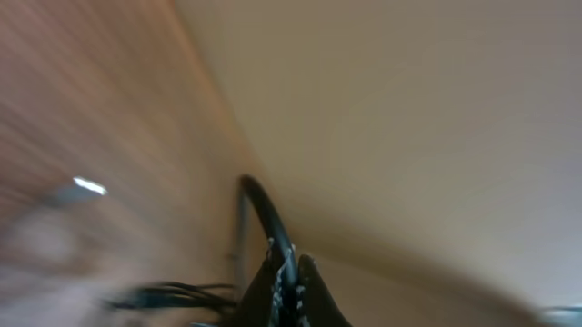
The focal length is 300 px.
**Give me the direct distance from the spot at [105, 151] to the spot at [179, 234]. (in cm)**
~18.6 cm

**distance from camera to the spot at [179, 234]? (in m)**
~0.465 m

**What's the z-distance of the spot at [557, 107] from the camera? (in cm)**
~31.4 cm

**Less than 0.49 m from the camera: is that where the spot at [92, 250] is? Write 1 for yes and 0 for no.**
1

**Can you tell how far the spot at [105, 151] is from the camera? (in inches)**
~13.1 in

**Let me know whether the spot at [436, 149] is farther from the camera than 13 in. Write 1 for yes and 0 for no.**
1

